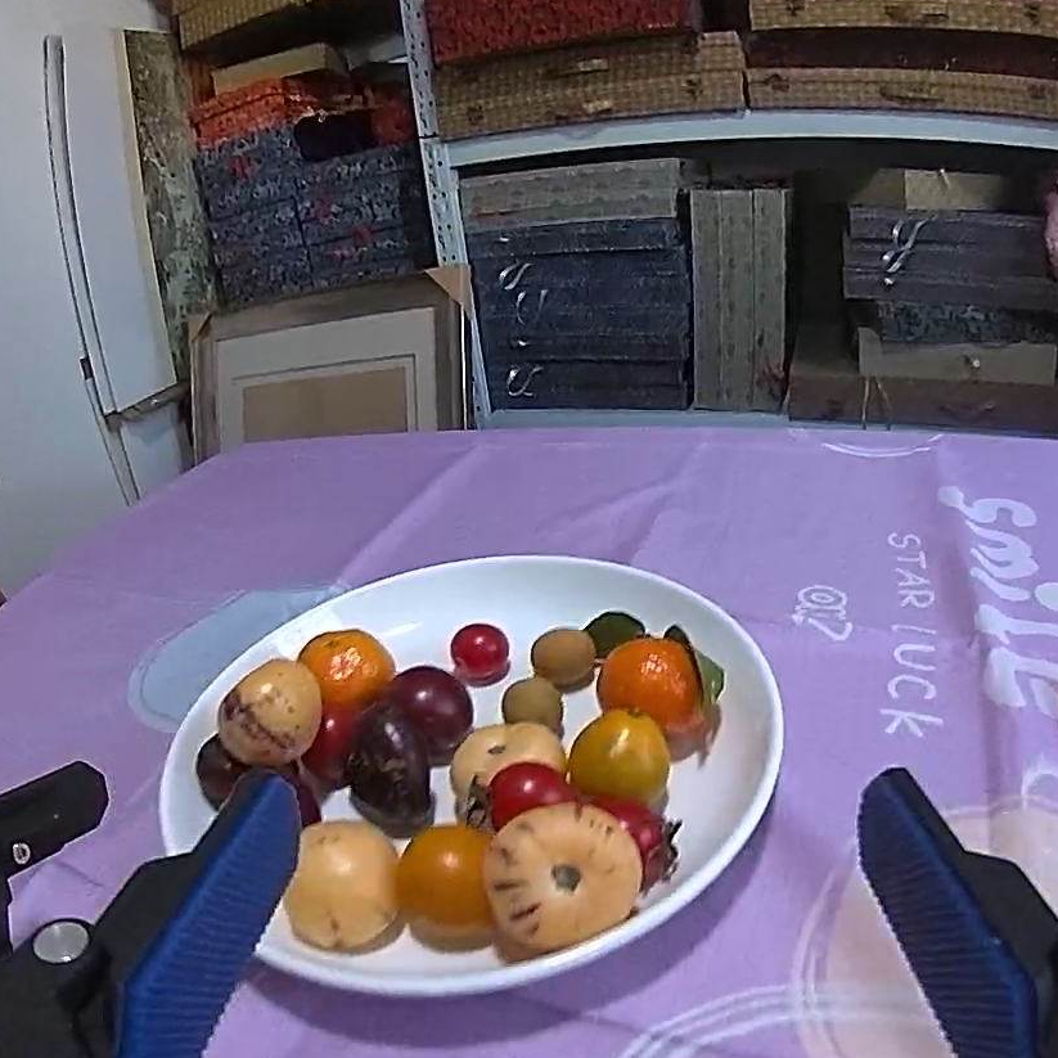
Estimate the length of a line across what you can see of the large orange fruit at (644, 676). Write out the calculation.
Actual size ~ 4.1 cm
Edge pixels: (603, 661), (702, 697)
Apparent size = sqrt((702 - 603)**2 + (697 - 661)**2) = 105 px
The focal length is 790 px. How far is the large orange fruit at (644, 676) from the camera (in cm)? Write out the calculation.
Distance from the camera = focal length * actual size / apparent size = 790 * 4.1 / 105 = 30.8 cm
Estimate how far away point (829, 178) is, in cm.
120.1
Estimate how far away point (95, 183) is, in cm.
121.7
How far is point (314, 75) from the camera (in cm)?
140.0
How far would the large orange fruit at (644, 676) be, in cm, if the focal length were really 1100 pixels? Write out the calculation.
Distance from the camera = focal length * actual size / apparent size = 1100 * 4.1 / 105 = 43.0 cm
